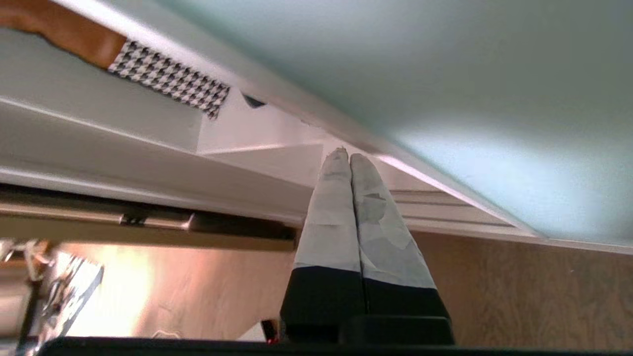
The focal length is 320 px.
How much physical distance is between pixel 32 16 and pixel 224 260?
3.689ft

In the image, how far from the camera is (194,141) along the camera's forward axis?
721 mm

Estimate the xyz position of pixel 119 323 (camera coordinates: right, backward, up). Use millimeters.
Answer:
(-1175, -1890, -866)

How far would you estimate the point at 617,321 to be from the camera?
623 millimetres

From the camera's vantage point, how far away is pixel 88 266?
7.754 feet

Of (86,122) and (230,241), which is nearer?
(86,122)

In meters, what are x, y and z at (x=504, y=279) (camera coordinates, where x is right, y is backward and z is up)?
(0.447, -0.752, -0.239)

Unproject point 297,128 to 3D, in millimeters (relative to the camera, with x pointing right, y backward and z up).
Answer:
(-31, -530, 83)

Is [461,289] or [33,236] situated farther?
[461,289]

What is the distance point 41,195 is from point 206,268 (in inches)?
34.62

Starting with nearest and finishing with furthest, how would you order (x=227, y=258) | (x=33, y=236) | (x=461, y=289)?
(x=33, y=236)
(x=461, y=289)
(x=227, y=258)

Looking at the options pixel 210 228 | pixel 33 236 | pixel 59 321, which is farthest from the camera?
pixel 59 321

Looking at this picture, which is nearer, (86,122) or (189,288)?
(86,122)

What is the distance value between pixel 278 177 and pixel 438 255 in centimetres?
49.5

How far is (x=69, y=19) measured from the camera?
474mm

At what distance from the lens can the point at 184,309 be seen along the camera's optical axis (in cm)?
152.3

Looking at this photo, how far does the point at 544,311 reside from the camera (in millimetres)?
693

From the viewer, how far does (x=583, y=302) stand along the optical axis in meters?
0.657

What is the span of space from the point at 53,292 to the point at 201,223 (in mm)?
2587

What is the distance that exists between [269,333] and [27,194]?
2.733ft

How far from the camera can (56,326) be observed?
241.5 centimetres

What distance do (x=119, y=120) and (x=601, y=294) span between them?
102.2cm

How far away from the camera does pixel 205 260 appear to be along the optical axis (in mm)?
1489
